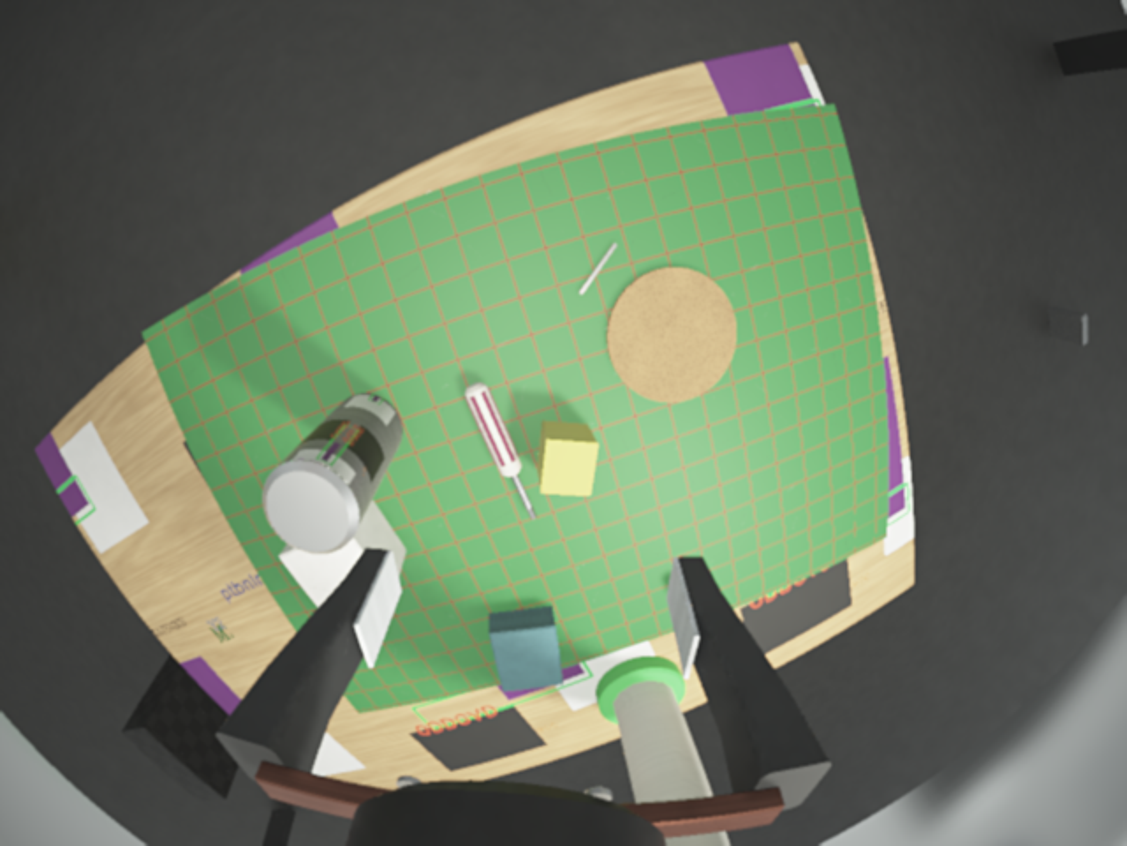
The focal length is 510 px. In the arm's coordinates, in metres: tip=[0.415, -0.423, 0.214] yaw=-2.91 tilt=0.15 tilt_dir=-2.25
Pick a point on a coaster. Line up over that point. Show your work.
Coaster: at (671, 333)
Going straight down, the gripper lands at: (514, 402)
Offset right in the image ≈ 0.111 m
Offset up in the image ≈ 0.050 m
Image right, in the arm's axes = (cos(yaw), sin(yaw)) = (cos(-2.91), sin(-2.91)) = (-0.973, -0.230)
Image up, in the arm's axes = (-sin(yaw), cos(yaw)) = (0.230, -0.973)
Move = offset right × image right + offset up × image up = 0.111 × (-0.973, -0.230) + 0.050 × (0.230, -0.973) = (-0.097, -0.074) m
Goal = tip + move = (0.415, -0.423) + (-0.097, -0.074) = (0.318, -0.497) m
Distance to move = √((-0.097)² + (-0.074)²) = 0.122 m
Lined up to begin with (within 0.02 m)? 0.122 ≥ 0.02, so no
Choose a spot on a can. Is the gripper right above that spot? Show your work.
Can: at (333, 474)
Going straight down, the gripper lands at: (514, 402)
Offset right in the image ≈ -0.091 m
Offset up in the image ≈ 0.004 m
Image right, in the arm's axes = (cos(yaw), sin(yaw)) = (cos(-2.91), sin(-2.91)) = (-0.973, -0.230)
Image up, in the arm's axes = (-sin(yaw), cos(yaw)) = (0.230, -0.973)
Move = offset right × image right + offset up × image up = -0.091 × (-0.973, -0.230) + 0.004 × (0.230, -0.973) = (0.089, 0.017) m
Goal = tip + move = (0.415, -0.423) + (0.089, 0.017) = (0.504, -0.406) m
Distance to move = √(0.089² + 0.017²) = 0.091 m
Lined up (within 0.02 m)? 0.091 ≥ 0.02, so no
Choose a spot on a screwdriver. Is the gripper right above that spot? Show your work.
Screwdriver: at (497, 436)
Going straight down, the gripper lands at: (514, 402)
Offset right in the image ≈ -0.013 m
Offset up in the image ≈ -0.019 m
Image right, in the arm's axes = (cos(yaw), sin(yaw)) = (cos(-2.91), sin(-2.91)) = (-0.973, -0.230)
Image up, in the arm's axes = (-sin(yaw), cos(yaw)) = (0.230, -0.973)
Move = offset right × image right + offset up × image up = -0.013 × (-0.973, -0.230) + (-0.019) × (0.230, -0.973) = (0.008, 0.021) m
Goal = tip + move = (0.415, -0.423) + (0.008, 0.021) = (0.423, -0.402) m
Distance to move = √(0.008² + 0.021²) = 0.022 m
Lined up (within 0.02 m)? 0.022 ≥ 0.02, so no
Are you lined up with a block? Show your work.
Block: at (566, 459)
Going straight down, the gripper lands at: (514, 402)
Offset right in the image ≈ 0.032 m
Offset up in the image ≈ -0.027 m
Image right, in the arm's axes = (cos(yaw), sin(yaw)) = (cos(-2.91), sin(-2.91)) = (-0.973, -0.230)
Image up, in the arm's axes = (-sin(yaw), cos(yaw)) = (0.230, -0.973)
Move = offset right × image right + offset up × image up = 0.032 × (-0.973, -0.230) + (-0.027) × (0.230, -0.973) = (-0.037, 0.019) m
Goal = tip + move = (0.415, -0.423) + (-0.037, 0.019) = (0.378, -0.404) m
Distance to move = √((-0.037)² + 0.019²) = 0.042 m
Lined up (within 0.02 m)? 0.042 ≥ 0.02, so no
